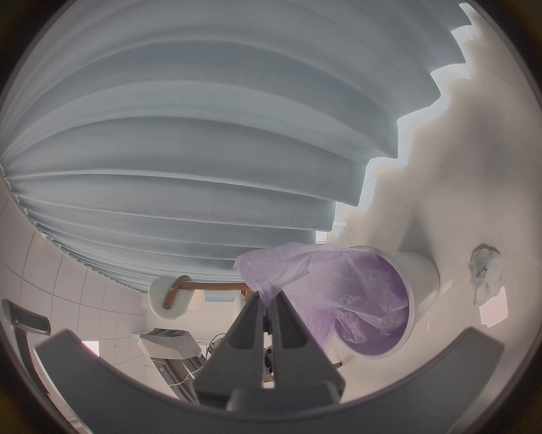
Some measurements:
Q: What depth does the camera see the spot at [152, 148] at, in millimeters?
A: Around 286 mm.
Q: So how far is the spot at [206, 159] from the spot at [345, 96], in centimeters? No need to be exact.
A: Around 35 cm.
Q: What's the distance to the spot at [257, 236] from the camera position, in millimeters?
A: Around 677 mm.
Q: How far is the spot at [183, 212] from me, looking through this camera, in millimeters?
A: Around 466 mm.
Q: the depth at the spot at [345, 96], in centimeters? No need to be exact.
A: Around 24 cm.
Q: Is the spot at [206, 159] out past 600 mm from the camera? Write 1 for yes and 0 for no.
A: 0
